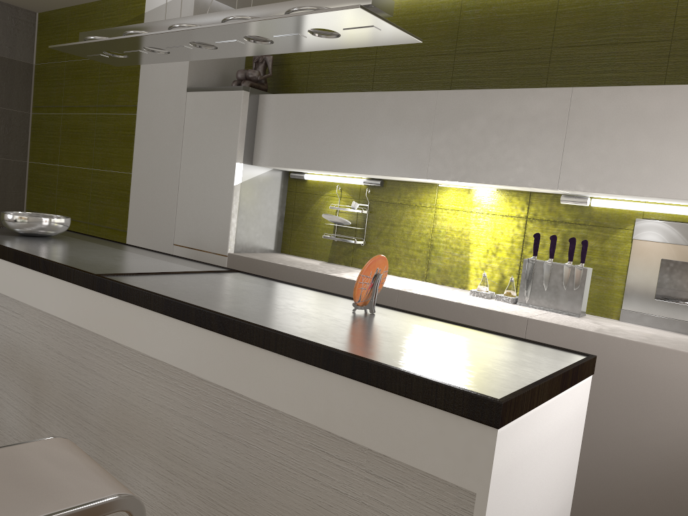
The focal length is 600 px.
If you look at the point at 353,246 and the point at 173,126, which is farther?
the point at 173,126

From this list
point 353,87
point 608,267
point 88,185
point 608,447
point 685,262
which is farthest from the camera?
point 88,185

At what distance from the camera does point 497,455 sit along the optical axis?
1168mm

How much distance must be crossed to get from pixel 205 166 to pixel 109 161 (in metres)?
1.09

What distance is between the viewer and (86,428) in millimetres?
2454

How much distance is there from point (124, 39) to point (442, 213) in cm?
179

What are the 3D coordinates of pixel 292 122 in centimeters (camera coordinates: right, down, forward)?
(-30, -79, 347)

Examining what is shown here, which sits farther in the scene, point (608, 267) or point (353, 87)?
point (353, 87)

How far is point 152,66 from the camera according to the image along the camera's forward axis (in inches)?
160

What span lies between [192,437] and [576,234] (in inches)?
76.3

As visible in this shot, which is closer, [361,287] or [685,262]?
[361,287]

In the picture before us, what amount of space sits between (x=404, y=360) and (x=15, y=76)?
4.93m

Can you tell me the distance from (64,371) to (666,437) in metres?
2.41

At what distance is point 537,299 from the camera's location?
9.13ft

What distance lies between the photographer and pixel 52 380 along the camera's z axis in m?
2.63

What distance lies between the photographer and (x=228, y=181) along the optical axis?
361 centimetres

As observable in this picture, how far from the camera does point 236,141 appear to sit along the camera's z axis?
11.7ft

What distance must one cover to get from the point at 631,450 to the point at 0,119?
5.12 metres

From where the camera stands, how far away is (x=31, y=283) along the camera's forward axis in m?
2.30

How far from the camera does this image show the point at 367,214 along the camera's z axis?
355cm

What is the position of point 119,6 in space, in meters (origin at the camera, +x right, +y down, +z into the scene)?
(-1.62, -1.82, 4.30)

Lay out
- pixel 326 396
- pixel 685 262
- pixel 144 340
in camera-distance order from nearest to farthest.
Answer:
1. pixel 326 396
2. pixel 144 340
3. pixel 685 262

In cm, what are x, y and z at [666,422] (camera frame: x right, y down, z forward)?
(118, 60, 218)
